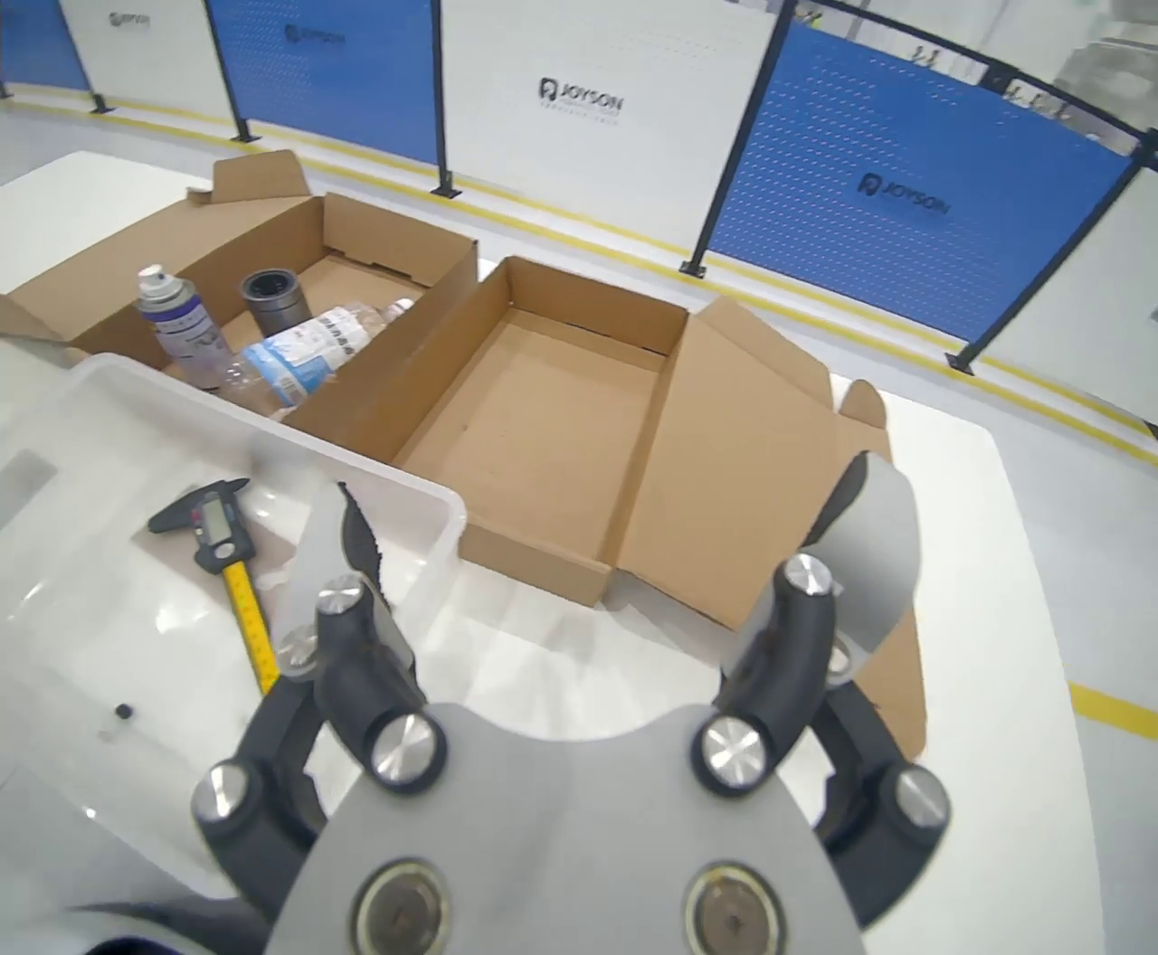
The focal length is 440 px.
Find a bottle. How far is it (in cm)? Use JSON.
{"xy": [271, 376], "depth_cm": 33.8}
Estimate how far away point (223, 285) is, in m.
0.430
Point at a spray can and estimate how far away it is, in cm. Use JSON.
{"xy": [191, 336], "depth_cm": 34.1}
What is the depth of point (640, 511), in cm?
30.4
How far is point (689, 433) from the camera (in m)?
0.363
